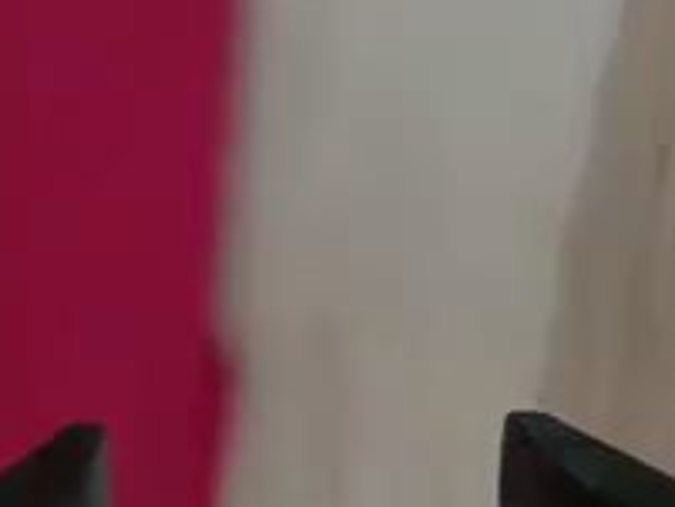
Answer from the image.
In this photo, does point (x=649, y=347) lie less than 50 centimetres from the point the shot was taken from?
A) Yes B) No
A
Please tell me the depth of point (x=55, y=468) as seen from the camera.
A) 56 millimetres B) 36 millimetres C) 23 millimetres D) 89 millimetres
D
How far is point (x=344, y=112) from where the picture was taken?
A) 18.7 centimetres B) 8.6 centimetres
A
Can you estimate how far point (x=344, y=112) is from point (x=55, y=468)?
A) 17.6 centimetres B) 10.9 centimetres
B
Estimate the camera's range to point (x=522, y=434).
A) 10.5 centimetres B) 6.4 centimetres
A
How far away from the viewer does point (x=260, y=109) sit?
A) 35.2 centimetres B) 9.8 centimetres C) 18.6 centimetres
C
